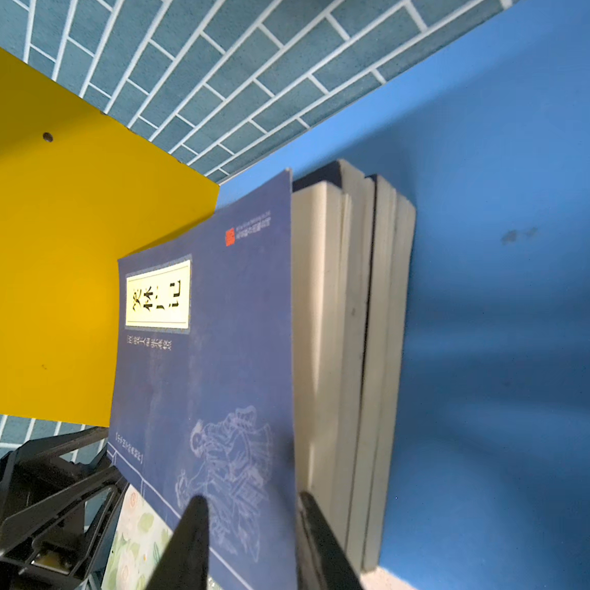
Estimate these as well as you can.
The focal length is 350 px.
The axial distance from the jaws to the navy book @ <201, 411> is 4.1 cm.
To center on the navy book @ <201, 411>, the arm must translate left.
